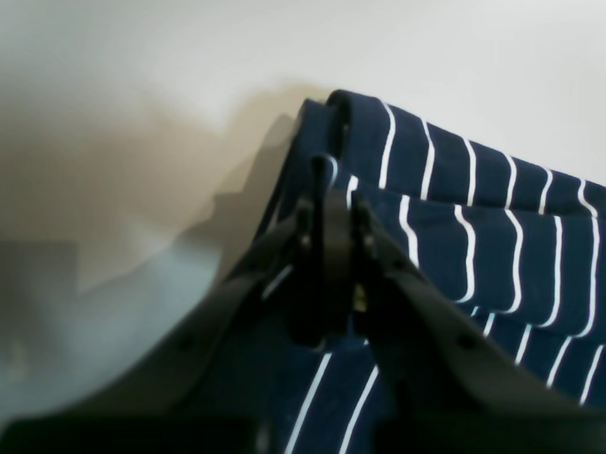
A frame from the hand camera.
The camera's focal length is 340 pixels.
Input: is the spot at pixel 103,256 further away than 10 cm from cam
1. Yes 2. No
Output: 1
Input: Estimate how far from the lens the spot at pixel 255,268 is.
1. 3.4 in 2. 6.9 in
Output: 1
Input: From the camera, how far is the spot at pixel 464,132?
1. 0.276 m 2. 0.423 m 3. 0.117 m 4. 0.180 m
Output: 4
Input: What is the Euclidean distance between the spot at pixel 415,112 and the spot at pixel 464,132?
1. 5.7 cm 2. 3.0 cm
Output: 2
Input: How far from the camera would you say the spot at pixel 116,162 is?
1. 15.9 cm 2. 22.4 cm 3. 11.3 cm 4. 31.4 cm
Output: 1
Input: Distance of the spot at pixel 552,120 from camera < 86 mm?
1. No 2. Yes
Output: 1
